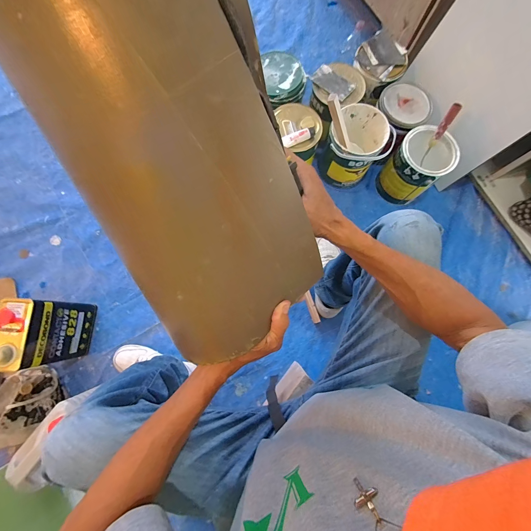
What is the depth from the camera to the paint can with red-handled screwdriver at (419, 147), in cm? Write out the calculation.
Opposite edges: (379, 171), (461, 108)
Physical size parallel to the image plane ≈ 32.5 cm
Size in the image = sqrt((461 - 379)^2 + (171 - 108)^2) = 103 px
Focal length ≈ 260 px
Depth = focal length * physical size / size in the image = 260 * 32.5 / 103 = 82.0 cm
